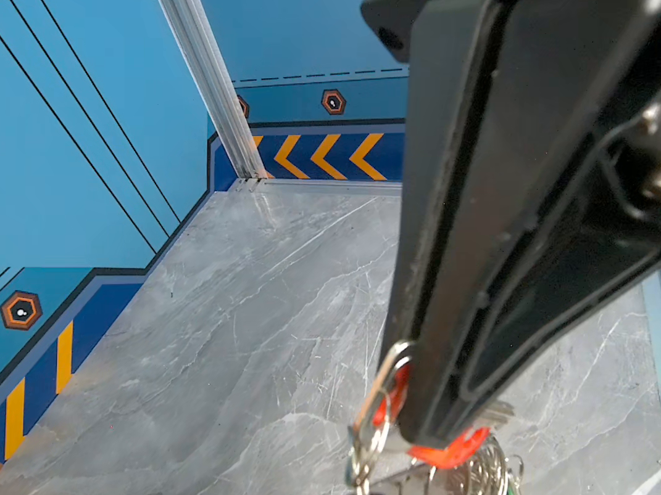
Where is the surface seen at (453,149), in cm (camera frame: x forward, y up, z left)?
(7.7, 1.7, -2.3)

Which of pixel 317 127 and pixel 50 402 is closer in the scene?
pixel 50 402

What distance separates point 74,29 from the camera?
0.588 m

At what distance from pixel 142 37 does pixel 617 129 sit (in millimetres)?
753

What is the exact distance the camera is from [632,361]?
0.404m

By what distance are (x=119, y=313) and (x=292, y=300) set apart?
0.273 metres

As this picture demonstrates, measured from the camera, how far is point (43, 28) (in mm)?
556

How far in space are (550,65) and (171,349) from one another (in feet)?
1.943

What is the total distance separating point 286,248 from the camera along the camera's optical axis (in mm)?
668

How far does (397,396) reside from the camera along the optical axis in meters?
0.083

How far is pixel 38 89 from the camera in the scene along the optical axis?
55.1 cm

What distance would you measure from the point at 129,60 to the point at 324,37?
11.42 inches

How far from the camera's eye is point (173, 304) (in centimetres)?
63.9

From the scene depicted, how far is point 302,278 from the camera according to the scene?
0.612 meters

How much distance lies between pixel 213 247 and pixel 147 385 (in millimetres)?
240

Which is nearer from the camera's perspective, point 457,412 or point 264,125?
point 457,412

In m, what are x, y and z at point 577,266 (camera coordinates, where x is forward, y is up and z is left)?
(0.090, -0.004, -0.056)

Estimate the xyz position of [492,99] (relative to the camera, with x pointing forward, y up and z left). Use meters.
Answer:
(0.069, 0.023, -0.027)

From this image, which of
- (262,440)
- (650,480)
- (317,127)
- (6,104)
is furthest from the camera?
(317,127)

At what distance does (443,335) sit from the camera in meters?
0.075

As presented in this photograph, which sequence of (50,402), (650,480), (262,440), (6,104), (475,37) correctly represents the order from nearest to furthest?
(475,37), (650,480), (262,440), (6,104), (50,402)

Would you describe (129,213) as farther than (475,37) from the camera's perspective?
Yes

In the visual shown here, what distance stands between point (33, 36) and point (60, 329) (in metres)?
0.336
